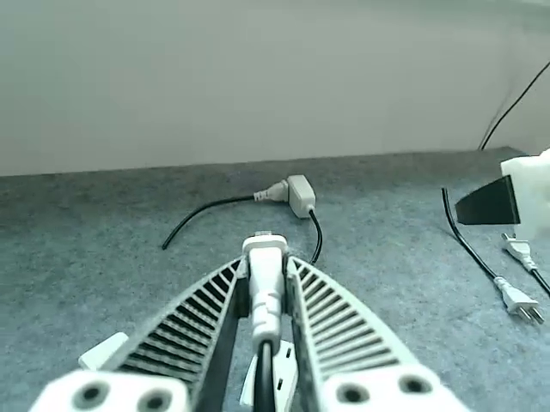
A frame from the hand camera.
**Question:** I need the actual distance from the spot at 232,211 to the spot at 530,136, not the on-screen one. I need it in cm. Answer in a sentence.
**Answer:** They're about 61.8 cm apart.

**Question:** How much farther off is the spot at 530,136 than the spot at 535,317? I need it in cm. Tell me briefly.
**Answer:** 39.1 cm.

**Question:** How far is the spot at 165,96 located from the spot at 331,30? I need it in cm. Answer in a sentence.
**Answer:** It comes to 21.4 cm.

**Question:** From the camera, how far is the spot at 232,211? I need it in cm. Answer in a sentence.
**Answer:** I'd estimate 40.7 cm.

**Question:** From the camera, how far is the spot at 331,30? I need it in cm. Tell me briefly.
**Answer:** Estimated at 47.2 cm.

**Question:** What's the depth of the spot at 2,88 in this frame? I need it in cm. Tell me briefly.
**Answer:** Depth: 37.2 cm.

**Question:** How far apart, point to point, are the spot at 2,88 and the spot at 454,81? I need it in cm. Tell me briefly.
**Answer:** About 57.4 cm apart.

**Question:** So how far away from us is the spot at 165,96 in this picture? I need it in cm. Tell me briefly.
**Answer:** Somewhere near 43.5 cm.

